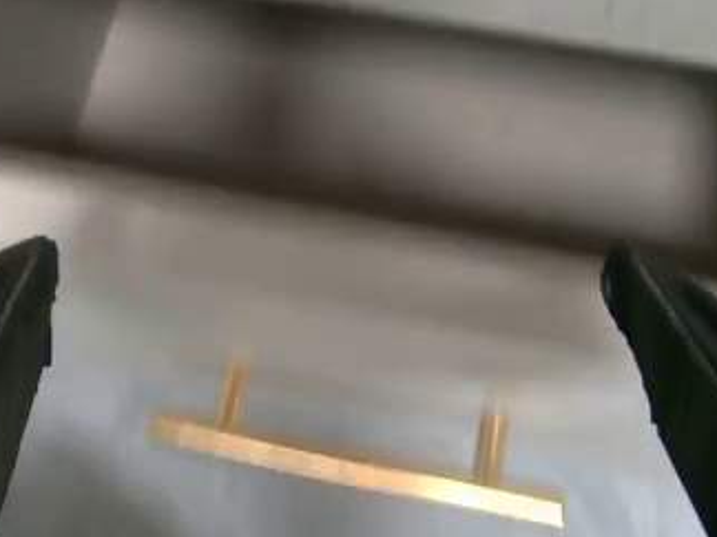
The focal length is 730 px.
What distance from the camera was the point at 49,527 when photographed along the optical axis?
0.63 meters

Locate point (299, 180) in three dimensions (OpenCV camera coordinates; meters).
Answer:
(-0.030, -0.043, 0.350)

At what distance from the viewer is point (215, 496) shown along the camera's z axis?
64.6 cm

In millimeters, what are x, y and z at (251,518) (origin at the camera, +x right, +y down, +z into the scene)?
(-99, 228, 645)

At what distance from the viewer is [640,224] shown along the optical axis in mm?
351

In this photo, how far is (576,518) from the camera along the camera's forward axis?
0.66 metres

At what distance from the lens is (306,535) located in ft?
2.12

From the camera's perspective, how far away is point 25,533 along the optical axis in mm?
629

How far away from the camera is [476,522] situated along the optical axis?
0.65 metres

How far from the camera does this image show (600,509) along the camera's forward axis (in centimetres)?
65.4

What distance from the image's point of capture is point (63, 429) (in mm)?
642
